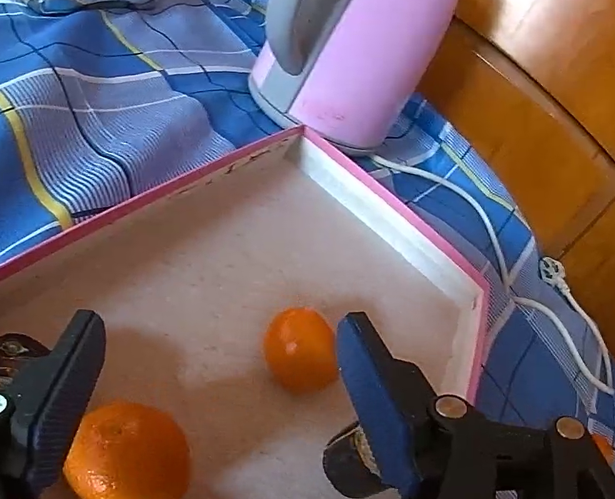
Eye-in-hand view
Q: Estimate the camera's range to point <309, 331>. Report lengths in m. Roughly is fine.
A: 0.19 m
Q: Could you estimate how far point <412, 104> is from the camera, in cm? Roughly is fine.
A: 50 cm
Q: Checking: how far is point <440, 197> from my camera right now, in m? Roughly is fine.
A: 0.45 m
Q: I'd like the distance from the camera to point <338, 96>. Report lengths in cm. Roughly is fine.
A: 34 cm
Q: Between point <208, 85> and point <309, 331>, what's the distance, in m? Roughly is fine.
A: 0.26 m
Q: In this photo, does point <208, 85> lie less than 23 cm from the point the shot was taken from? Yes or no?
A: no
